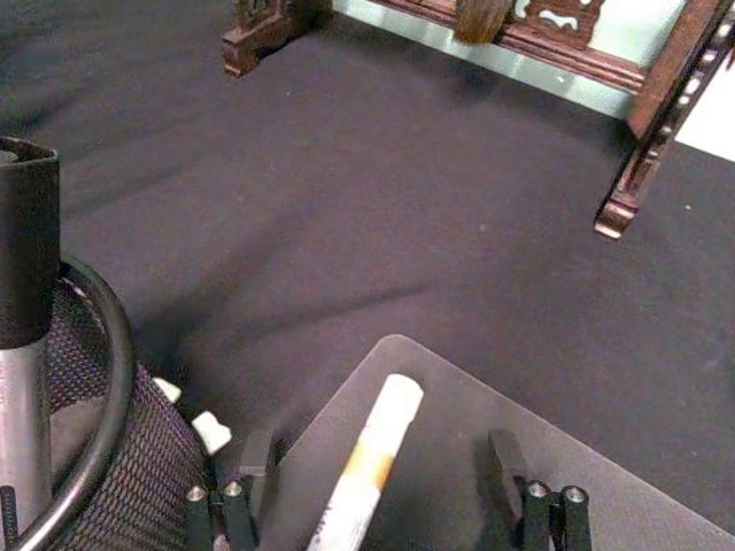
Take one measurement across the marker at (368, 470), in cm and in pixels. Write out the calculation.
True span ≈ 1.5 cm
Edges: (348, 462), (386, 479)
Span in pixels = sqrt((386 - 348)^2 + (479 - 462)^2) = 42 px
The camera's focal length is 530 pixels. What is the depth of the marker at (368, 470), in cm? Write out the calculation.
Distance from the camera = focal length * true span / span in pixels = 530 * 1.5 / 42 = 18.9 cm
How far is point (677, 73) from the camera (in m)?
0.231
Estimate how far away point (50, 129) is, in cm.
31.0
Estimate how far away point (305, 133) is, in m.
0.311
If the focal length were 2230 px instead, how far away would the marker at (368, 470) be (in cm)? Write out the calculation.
Distance from the camera = focal length * true span / span in pixels = 2230 * 1.5 / 42 = 79.6 cm
